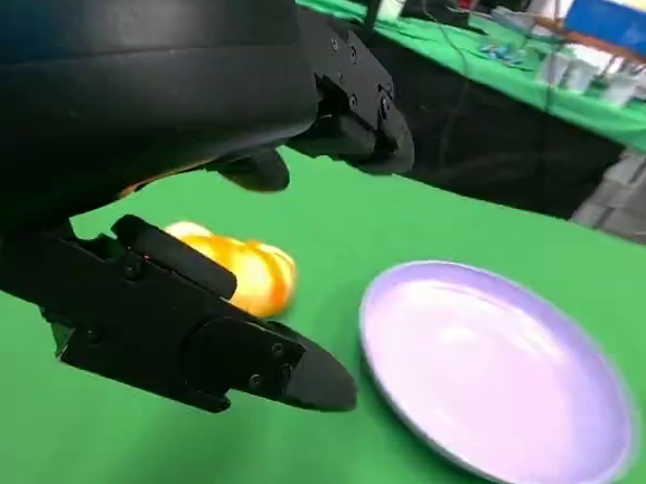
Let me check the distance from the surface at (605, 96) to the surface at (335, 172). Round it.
Looks like 71 centimetres.

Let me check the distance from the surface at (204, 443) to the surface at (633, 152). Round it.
Looks like 99 centimetres.

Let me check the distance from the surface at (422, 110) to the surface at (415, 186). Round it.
Looks like 44 centimetres.

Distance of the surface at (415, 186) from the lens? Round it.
The depth is 55 centimetres.

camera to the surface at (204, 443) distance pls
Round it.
Around 23 centimetres.

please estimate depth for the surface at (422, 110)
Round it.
Close to 93 centimetres.

